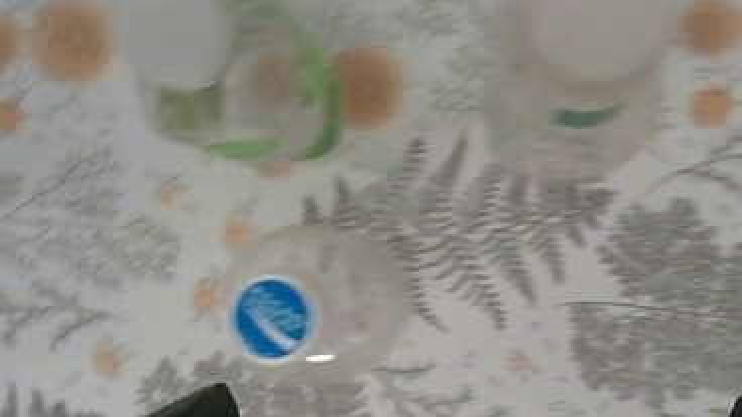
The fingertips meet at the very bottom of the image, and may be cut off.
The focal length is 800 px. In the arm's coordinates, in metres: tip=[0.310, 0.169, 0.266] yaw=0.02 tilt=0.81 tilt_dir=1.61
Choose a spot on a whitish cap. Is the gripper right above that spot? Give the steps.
Whitish cap: pixel (593, 5)
Going straight down, the gripper lands at: (497, 312)
Gap right in the picture ≈ 0.027 m
Gap up in the picture ≈ 0.089 m
Picture right, in the arm's axes = (cos(yaw), sin(yaw)) = (cos(0.02), sin(0.02)) = (1.000, 0.020)
Picture up, in the arm's axes = (-sin(yaw), cos(yaw)) = (-0.020, 1.000)
Move = gap right * picture right + gap up * picture up = 0.027 * (1.000, 0.020) + 0.089 * (-0.020, 1.000) = (0.025, 0.090) m
Goal = tip + move = (0.310, 0.169) + (0.025, 0.090) = (0.335, 0.259) m
Length of the move = sqrt(0.025^2 + 0.090^2) = 0.093 m
Lined up (within 0.02 m)? 0.093 >= 0.02, so no
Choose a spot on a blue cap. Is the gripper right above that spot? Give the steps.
Blue cap: pixel (273, 317)
Going straight down, the gripper lands at: (497, 312)
Gap right in the picture ≈ -0.067 m
Gap up in the picture ≈ 0.009 m
Picture right, in the arm's axes = (cos(yaw), sin(yaw)) = (cos(0.02), sin(0.02)) = (1.000, 0.020)
Picture up, in the arm's axes = (-sin(yaw), cos(yaw)) = (-0.020, 1.000)
Move = gap right * picture right + gap up * picture up = -0.067 * (1.000, 0.020) + 0.009 * (-0.020, 1.000) = (-0.067, 0.008) m
Goal = tip + move = (0.310, 0.169) + (-0.067, 0.008) = (0.243, 0.177) m
Length of the move = sqrt((-0.067)^2 + 0.008^2) = 0.067 m
Lined up (within 0.02 m)? 0.067 >= 0.02, so no
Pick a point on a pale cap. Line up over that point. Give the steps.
Pale cap: pixel (170, 27)
Going straight down, the gripper lands at: (497, 312)
Gap right in the picture ≈ -0.097 m
Gap up in the picture ≈ 0.098 m
Picture right, in the arm's axes = (cos(yaw), sin(yaw)) = (cos(0.02), sin(0.02)) = (1.000, 0.020)
Picture up, in the arm's axes = (-sin(yaw), cos(yaw)) = (-0.020, 1.000)
Move = gap right * picture right + gap up * picture up = -0.097 * (1.000, 0.020) + 0.098 * (-0.020, 1.000) = (-0.099, 0.096) m
Goal = tip + move = (0.310, 0.169) + (-0.099, 0.096) = (0.211, 0.265) m
Length of the move = sqrt((-0.099)^2 + 0.096^2) = 0.138 m
Lined up before the move (within 0.02 m)? 0.138 >= 0.02, so no
